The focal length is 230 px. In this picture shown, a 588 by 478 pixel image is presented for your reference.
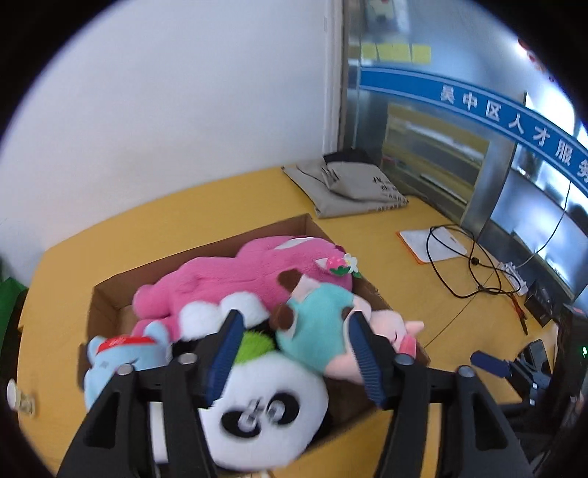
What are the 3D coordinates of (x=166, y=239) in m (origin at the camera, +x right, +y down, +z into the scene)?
(-0.332, -0.040, 0.518)

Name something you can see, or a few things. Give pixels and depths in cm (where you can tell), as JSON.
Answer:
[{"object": "panda", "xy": [264, 408], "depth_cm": 16.2}, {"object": "pink bear", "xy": [235, 275], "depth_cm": 28.9}, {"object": "folded grey bag", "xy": [349, 187], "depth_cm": 60.3}, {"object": "small blue toy", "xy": [110, 364]}, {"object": "pig", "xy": [320, 331], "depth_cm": 21.0}]

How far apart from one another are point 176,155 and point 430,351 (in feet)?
2.844

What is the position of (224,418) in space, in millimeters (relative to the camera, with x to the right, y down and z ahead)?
(-60, 139, 148)

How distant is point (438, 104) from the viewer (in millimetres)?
469

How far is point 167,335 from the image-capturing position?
0.823 feet

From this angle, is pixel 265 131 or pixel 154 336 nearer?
pixel 154 336

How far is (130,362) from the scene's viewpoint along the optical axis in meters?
0.179

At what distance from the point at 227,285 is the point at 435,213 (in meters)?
0.663

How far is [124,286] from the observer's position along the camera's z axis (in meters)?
0.324

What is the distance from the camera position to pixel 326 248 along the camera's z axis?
30.4cm

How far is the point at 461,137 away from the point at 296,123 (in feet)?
1.950

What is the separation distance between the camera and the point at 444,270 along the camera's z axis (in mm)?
436

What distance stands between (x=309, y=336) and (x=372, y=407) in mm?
165

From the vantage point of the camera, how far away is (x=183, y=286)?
264 mm

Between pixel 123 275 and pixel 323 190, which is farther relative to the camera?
pixel 323 190

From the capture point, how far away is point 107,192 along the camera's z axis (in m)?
0.562

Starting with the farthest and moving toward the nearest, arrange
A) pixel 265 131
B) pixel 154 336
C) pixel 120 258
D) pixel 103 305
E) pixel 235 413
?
pixel 265 131 → pixel 120 258 → pixel 103 305 → pixel 154 336 → pixel 235 413
